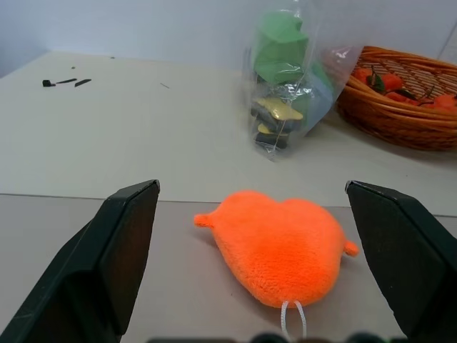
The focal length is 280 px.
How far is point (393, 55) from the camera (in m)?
0.492
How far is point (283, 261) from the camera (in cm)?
16.1
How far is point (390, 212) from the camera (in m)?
0.077
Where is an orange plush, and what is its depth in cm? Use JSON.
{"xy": [279, 246], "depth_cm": 16.7}
